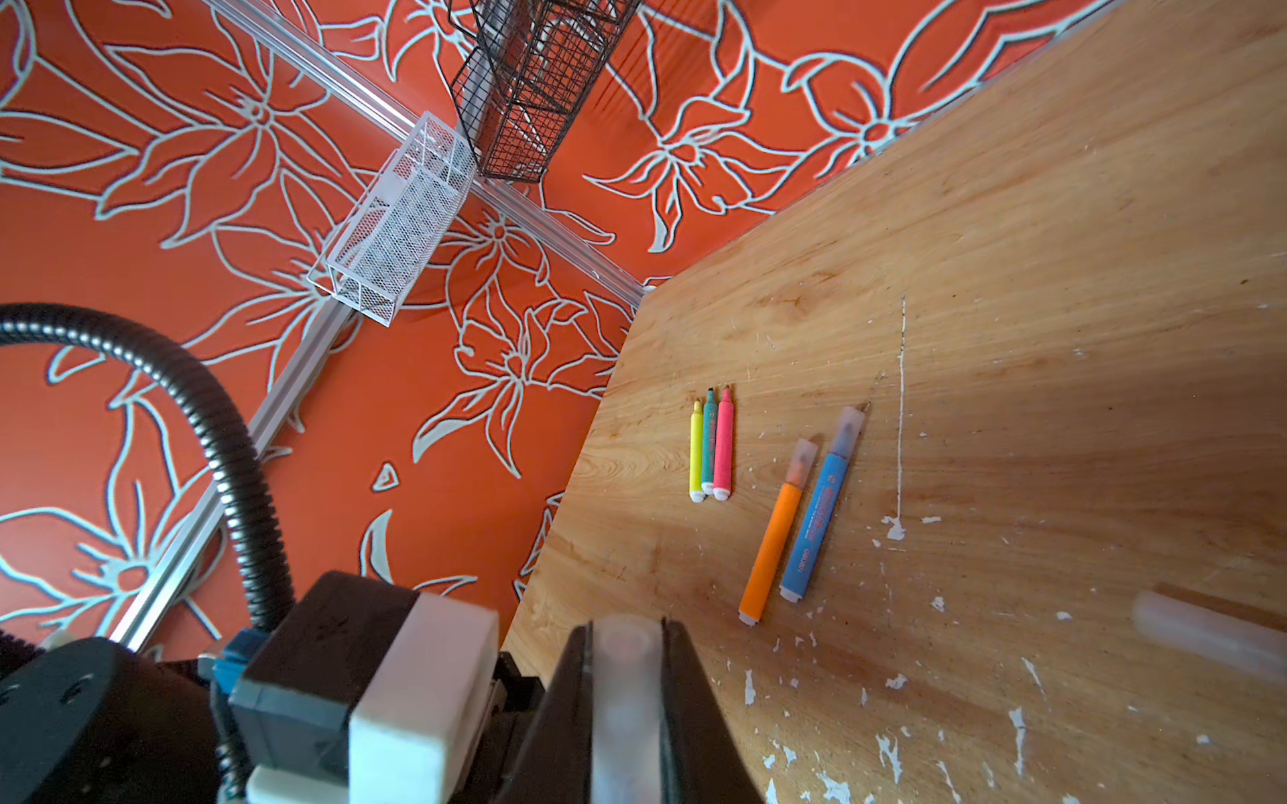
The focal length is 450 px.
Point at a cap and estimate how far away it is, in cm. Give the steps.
Pixel: (851, 417)
Edges: (839, 456), (855, 408)
Size in the image = √((855 - 839)² + (456 - 408)²) = 51 px
Real size ≈ 3.6 cm
Distance = focal length · real size / size in the image = 450 · 3.6 / 51 = 31.8 cm
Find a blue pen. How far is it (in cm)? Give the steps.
Pixel: (806, 548)
Edges: (788, 599), (854, 408)
Size in the image = √((854 - 788)² + (599 - 408)²) = 202 px
Real size ≈ 13.4 cm
Distance = focal length · real size / size in the image = 450 · 13.4 / 202 = 29.9 cm
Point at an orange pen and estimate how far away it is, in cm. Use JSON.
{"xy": [806, 450], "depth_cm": 34.9}
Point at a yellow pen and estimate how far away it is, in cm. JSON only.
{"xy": [694, 423], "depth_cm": 49.1}
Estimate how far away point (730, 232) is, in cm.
68.3
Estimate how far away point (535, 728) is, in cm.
6.7
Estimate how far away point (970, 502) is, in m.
0.247
